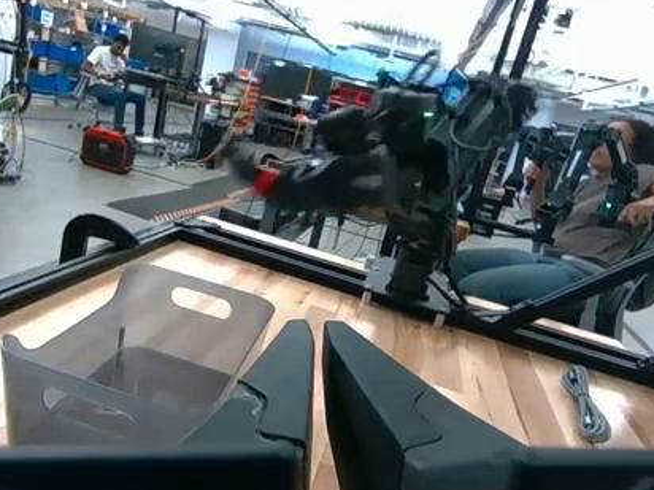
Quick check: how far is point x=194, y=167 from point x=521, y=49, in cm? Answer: 431.5 cm.
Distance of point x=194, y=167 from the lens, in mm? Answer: 5439 mm.
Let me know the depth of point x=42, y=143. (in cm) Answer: 502.7 cm.
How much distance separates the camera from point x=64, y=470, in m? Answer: 0.033 m.
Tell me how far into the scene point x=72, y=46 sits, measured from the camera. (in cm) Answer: 474.8 cm.
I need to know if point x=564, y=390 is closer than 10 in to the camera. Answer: No.
